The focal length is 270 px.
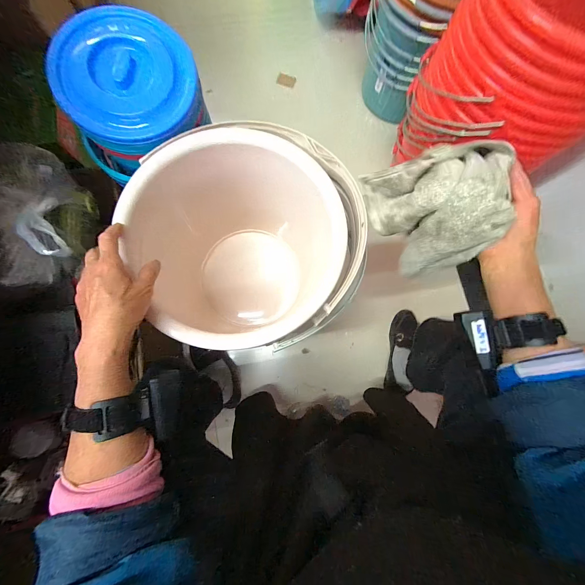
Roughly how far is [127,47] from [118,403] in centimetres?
55.1

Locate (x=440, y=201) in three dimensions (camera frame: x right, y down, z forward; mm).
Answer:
(184, -113, 332)

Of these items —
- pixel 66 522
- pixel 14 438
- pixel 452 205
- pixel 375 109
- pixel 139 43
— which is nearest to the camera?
pixel 66 522

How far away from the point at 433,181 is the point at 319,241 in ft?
0.97

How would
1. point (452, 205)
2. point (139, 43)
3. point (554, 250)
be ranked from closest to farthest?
point (452, 205)
point (139, 43)
point (554, 250)

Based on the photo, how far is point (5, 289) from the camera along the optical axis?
15.06 inches

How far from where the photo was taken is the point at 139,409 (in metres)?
0.28

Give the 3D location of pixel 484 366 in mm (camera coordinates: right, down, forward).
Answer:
(222, 85, 311)

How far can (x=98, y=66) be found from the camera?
43.7cm

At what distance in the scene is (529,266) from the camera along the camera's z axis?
31.3 cm

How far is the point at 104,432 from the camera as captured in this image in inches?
9.63

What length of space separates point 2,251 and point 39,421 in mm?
272

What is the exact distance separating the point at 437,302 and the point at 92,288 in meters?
0.81

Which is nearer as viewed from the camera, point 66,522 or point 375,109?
point 66,522

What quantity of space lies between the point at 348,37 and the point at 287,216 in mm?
930

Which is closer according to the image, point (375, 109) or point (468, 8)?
point (468, 8)

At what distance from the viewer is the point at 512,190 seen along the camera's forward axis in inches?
13.07

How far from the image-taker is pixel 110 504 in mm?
225

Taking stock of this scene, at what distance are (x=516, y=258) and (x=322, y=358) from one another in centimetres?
61.9

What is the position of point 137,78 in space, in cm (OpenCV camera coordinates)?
(-25.9, -35.8, 44.8)

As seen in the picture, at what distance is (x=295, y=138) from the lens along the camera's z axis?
45.1 cm

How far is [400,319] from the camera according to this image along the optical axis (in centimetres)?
78.5

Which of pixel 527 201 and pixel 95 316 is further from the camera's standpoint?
pixel 527 201
